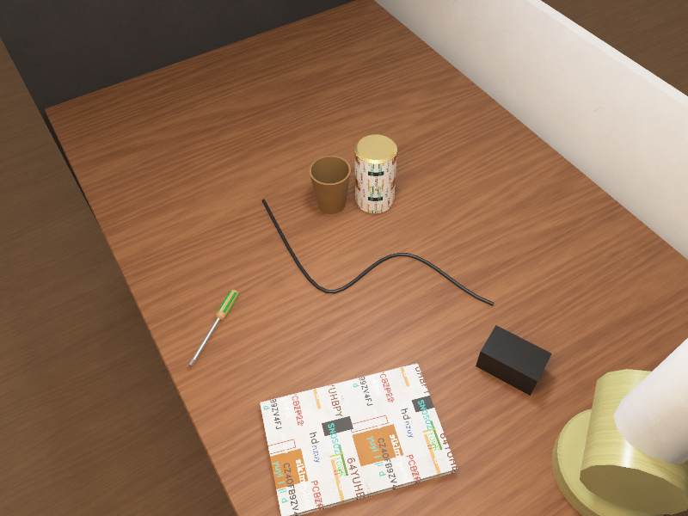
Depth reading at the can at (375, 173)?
about 946 mm
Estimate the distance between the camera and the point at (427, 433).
about 780 mm
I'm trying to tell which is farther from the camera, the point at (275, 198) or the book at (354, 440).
the point at (275, 198)
